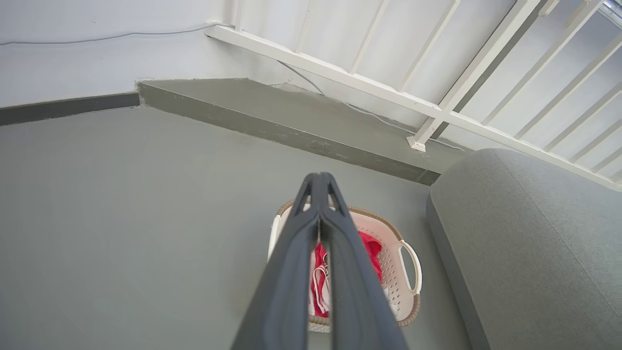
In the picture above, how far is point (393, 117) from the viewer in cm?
115.3

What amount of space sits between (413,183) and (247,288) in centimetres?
72.6

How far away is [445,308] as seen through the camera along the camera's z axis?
0.58 m

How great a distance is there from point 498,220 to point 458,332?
290mm

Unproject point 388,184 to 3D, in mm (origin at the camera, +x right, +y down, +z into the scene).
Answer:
(287, 66, 871)

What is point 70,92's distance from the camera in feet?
1.93

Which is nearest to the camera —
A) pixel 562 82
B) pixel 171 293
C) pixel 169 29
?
pixel 171 293

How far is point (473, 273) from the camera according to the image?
522 mm

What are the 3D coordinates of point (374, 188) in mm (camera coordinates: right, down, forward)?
(226, 78, 826)

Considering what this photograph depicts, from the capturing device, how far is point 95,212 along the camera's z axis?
18.61 inches

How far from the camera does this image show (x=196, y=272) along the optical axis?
0.46 meters

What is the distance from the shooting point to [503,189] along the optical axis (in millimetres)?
526

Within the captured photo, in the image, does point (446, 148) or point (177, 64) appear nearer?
point (177, 64)

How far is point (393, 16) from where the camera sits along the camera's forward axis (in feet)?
2.95

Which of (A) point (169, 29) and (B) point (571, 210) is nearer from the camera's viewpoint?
(B) point (571, 210)

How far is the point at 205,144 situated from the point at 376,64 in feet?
2.56

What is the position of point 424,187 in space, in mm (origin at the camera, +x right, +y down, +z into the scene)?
(454, 85, 933)

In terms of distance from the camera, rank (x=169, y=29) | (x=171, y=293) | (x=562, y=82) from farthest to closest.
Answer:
1. (x=562, y=82)
2. (x=169, y=29)
3. (x=171, y=293)

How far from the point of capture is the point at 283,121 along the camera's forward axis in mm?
803

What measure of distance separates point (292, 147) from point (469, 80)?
2.174 ft

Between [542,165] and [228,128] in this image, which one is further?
[228,128]

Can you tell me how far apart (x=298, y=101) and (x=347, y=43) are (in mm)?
323

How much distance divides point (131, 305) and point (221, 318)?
0.15 metres
